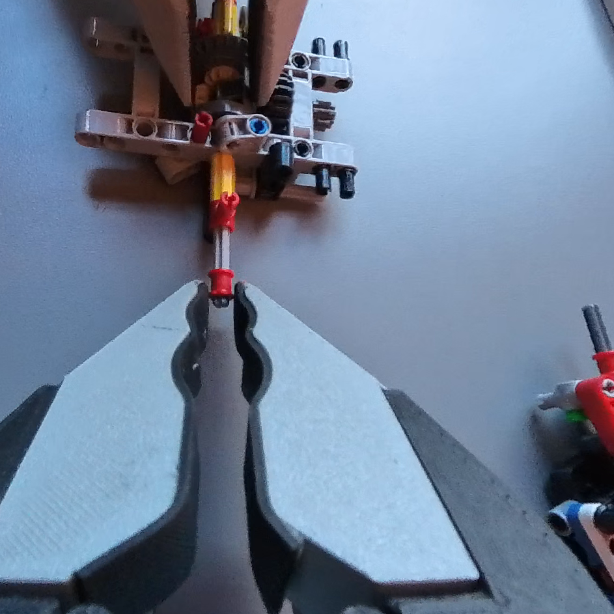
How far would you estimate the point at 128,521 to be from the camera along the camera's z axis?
0.066 metres

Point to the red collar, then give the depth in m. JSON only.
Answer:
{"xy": [221, 280], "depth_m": 0.145}

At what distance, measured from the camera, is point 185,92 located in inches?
5.97

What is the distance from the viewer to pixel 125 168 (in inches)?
6.47

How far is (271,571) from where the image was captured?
73 millimetres

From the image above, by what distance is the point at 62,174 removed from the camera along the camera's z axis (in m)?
0.157

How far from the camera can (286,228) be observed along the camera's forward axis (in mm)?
175

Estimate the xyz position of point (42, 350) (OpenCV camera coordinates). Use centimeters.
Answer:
(-7.6, 1.2, 13.8)

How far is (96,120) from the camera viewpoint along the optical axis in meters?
0.147

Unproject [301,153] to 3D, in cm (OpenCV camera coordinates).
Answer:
(-0.4, -4.7, 16.9)

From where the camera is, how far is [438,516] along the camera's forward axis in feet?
0.246
